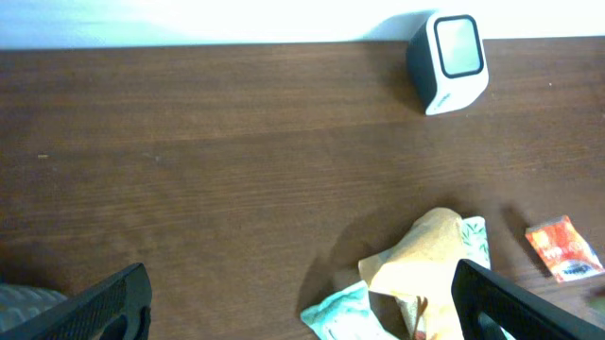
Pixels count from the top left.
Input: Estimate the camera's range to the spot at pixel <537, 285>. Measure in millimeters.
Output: That's 416 millimeters.
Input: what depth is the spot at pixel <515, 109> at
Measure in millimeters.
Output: I'd say 511 millimeters.
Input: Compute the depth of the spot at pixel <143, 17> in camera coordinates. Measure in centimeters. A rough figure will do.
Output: Estimated at 39 centimeters.
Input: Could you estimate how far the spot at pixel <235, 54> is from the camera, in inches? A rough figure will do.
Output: That's 18 inches.
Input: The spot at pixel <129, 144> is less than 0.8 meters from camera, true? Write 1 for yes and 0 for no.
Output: 1
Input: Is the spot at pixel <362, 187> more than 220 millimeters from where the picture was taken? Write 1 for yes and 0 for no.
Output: 1
